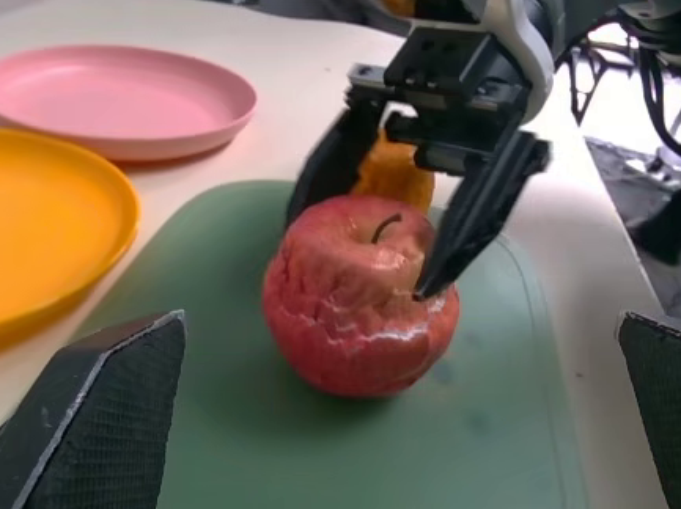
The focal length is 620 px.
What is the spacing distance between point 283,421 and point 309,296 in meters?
0.052

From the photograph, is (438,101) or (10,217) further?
(10,217)

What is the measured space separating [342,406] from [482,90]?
13.6 centimetres

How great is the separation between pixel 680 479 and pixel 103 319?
240 mm

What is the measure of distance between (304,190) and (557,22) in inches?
5.47

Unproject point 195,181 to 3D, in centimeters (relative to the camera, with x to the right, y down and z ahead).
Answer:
(-9.0, -4.6, 39.1)

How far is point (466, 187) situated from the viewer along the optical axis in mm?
232

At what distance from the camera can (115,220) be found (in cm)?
32.3

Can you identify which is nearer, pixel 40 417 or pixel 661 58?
pixel 40 417

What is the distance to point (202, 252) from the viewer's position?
0.321m

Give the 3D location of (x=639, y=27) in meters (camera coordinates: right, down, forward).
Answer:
(0.159, -0.121, 0.331)

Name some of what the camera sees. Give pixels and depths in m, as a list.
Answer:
- orange-yellow toy fruit [398,170]: 0.303 m

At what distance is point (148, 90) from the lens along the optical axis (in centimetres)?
50.4

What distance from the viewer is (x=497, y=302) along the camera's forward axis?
1.026 feet

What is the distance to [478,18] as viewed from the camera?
9.16 inches

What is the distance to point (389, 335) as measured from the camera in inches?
8.67

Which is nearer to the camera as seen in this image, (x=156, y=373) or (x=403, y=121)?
(x=156, y=373)

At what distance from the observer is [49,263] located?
29.7 centimetres
